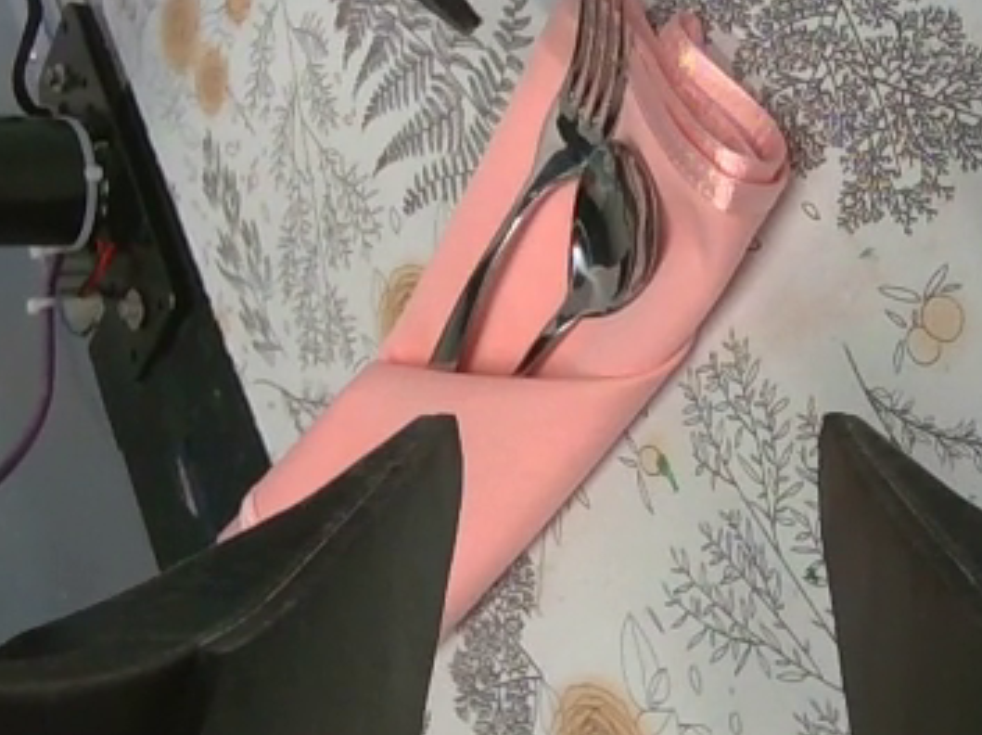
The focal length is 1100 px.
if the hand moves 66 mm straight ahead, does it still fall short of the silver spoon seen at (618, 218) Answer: yes
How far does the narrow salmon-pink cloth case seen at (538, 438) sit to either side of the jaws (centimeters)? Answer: left 2.8
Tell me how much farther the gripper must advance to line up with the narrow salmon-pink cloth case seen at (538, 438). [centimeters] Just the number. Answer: 7.8
